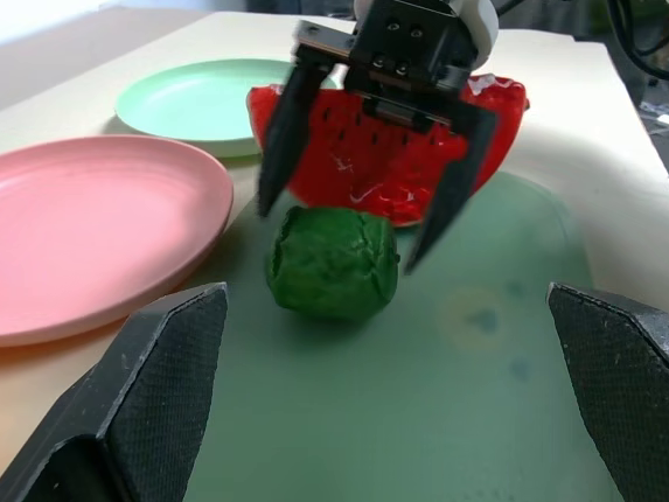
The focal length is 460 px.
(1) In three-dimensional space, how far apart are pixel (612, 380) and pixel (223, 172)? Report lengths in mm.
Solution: around 266 mm
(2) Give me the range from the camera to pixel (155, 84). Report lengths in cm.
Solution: around 45.8 cm
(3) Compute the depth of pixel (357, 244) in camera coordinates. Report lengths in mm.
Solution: around 195 mm
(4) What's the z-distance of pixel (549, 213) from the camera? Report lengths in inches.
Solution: around 11.8 in
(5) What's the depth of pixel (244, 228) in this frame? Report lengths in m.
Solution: around 0.290 m
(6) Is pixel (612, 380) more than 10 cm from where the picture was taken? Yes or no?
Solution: no
